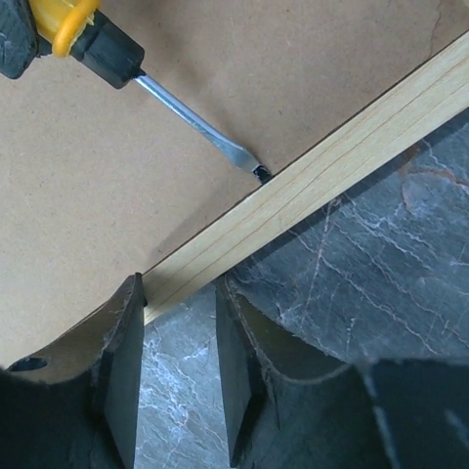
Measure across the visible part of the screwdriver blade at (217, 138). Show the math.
Actual size ≈ 5.0 cm
Opposite edges: (141, 73), (268, 181)
Apparent size = √((268 - 141)² + (181 - 73)²) = 167 px
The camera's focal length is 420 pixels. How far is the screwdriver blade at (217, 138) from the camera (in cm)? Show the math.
Depth = focal length × actual size / apparent size = 420 × 5.0 / 167 = 12.6 cm
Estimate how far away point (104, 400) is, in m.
0.063
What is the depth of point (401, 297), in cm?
13.4
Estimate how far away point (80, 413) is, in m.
0.051
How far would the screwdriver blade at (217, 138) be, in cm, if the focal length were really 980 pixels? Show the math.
Depth = focal length × actual size / apparent size = 980 × 5.0 / 167 = 29.3 cm
